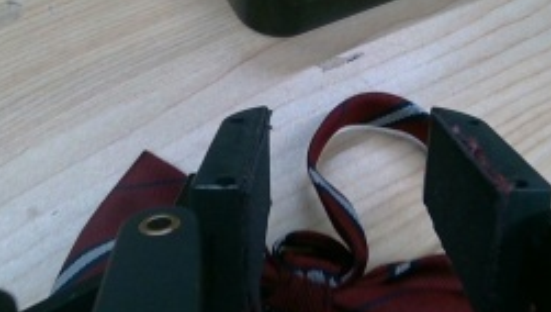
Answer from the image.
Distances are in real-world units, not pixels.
straight-line distance the spot at (27, 86) to the spot at (534, 36) ... 0.191 m.
depth order the spot at (402, 187) vs the spot at (275, 308) - farther ... The spot at (402, 187).
the spot at (534, 36) depth value ... 0.185 m.
